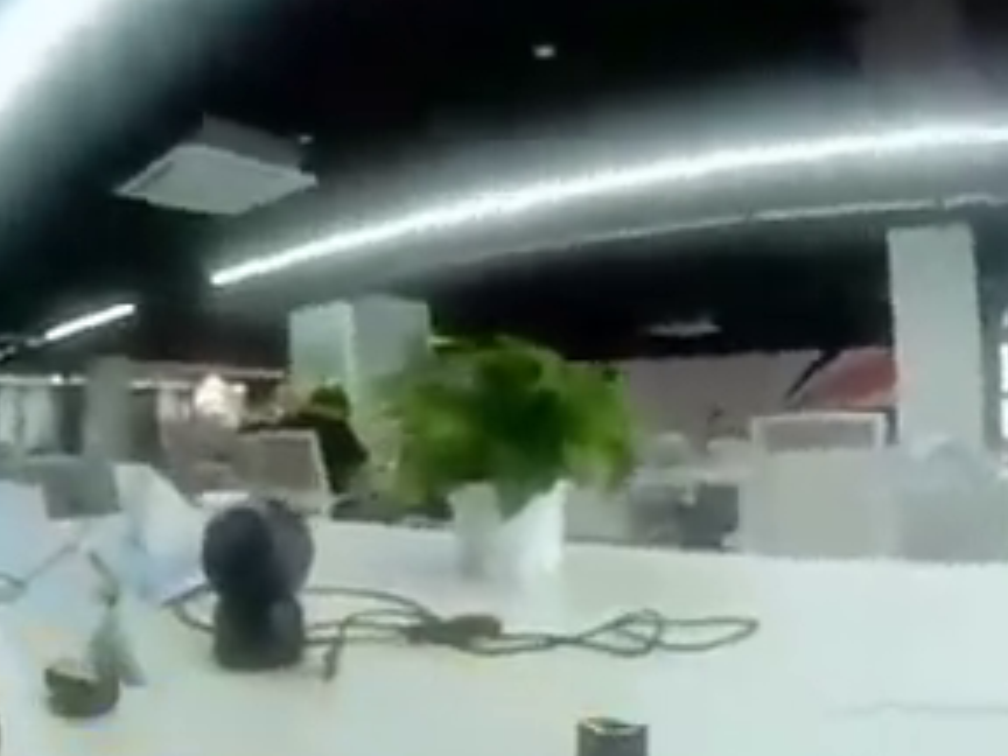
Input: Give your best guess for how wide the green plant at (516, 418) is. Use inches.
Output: 11.2in
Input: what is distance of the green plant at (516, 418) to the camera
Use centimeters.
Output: 86.3cm
